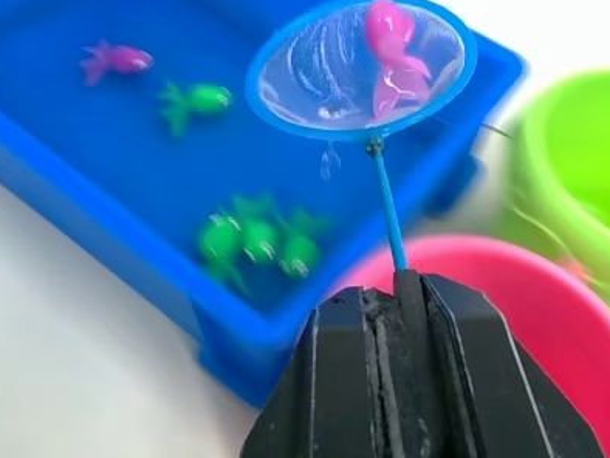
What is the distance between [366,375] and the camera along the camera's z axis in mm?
64

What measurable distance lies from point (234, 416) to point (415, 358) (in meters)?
0.205

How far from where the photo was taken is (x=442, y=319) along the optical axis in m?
0.074

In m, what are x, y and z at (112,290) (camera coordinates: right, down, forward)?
(-0.089, 0.029, 0.290)

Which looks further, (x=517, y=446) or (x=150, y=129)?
(x=150, y=129)

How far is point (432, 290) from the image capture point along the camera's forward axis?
0.083 meters

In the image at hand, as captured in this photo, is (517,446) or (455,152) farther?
(455,152)

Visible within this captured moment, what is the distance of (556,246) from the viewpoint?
0.232 metres

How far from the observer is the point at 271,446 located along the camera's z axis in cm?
6.1

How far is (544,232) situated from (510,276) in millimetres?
38

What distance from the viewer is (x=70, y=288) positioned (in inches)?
11.50

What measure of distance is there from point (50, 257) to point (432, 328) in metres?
0.263

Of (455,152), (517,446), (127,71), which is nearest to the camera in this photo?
(517,446)

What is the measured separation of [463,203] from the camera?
12.23 inches

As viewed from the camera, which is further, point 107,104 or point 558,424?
point 107,104

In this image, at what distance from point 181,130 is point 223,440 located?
6.34 inches

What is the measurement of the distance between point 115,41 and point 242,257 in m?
0.170

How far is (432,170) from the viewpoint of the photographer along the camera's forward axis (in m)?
0.239

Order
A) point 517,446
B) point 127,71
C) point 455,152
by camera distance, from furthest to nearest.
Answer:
point 127,71 → point 455,152 → point 517,446

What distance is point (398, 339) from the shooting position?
73 millimetres

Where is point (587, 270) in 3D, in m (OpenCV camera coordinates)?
(0.109, 0.016, 0.224)

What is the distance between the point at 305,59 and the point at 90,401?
6.69 inches

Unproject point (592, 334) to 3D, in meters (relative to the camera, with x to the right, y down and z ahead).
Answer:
(0.099, 0.037, 0.200)
